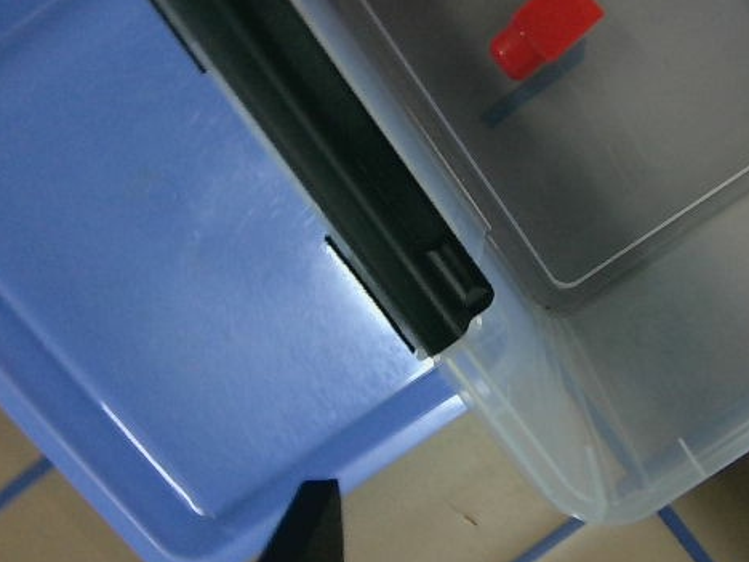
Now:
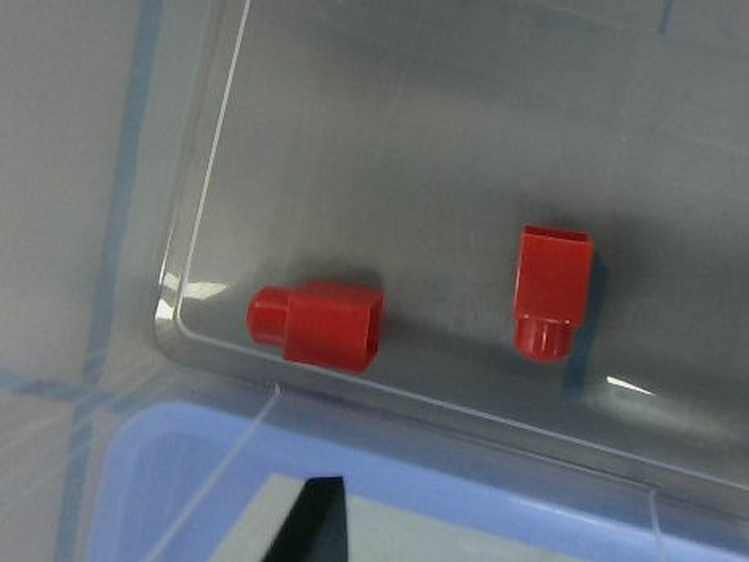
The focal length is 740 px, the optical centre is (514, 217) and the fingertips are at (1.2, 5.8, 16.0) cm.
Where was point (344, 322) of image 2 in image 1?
out of view
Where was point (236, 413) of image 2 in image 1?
out of view
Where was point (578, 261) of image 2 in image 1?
[585, 17]
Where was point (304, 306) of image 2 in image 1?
out of view
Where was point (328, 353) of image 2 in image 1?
out of view
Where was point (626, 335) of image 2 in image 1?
[559, 109]
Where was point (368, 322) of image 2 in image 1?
out of view
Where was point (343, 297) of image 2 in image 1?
out of view
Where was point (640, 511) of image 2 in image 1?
[472, 237]
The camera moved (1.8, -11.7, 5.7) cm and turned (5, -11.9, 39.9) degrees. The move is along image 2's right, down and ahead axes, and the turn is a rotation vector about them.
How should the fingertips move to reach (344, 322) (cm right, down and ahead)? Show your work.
In image 1: out of view, so can't triangulate
Depth by eye ≈ 32.7 cm
Right of the camera = (x - centre x) · depth / focal length = (344 - 514) · 32.7 / 740 = -7.5 cm
Down from the camera = (y - centre y) · depth / focal length = (322 - 217) · 32.7 / 740 = 4.6 cm
Offset = (right, down, depth) - fingertips = (-7.5, 4.6, 32.7) - (1.2, 5.8, 16.0) = (-8.7, -1.2, 16.7) cm
If I closed now, would that point be between the fingertips? no
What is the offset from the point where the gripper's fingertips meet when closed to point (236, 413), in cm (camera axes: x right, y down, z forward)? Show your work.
In image 1: out of view, so can't triangulate
Depth by eye ≈ 34.4 cm
Right of the camera = (x - centre x) · depth / focal length = (236 - 514) · 34.4 / 740 = -12.9 cm
Down from the camera = (y - centre y) · depth / focal length = (413 - 217) · 34.4 / 740 = 9.1 cm
Offset = (right, down, depth) - fingertips = (-12.9, 9.1, 34.4) - (1.2, 5.8, 16.0) = (-14.1, 3.3, 18.4) cm
If I closed now, would that point be between the fingertips? no
